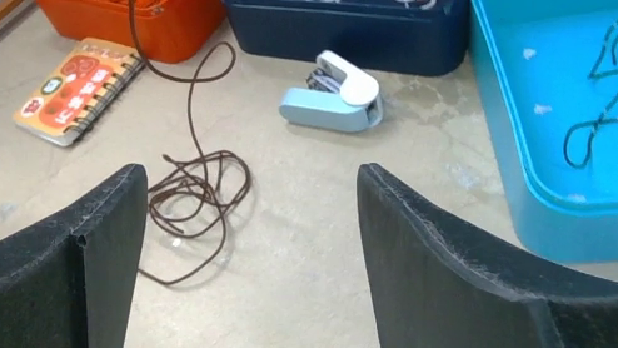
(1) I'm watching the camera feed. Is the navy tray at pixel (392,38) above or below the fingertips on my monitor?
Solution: above
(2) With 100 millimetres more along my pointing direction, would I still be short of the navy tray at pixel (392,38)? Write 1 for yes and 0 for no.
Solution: 1
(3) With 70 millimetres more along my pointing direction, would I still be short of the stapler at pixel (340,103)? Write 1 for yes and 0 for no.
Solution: 1
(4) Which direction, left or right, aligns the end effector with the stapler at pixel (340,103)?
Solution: right
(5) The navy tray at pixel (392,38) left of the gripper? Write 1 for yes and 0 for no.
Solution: 0
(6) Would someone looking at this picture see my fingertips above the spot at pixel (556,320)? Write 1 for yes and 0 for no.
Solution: 1
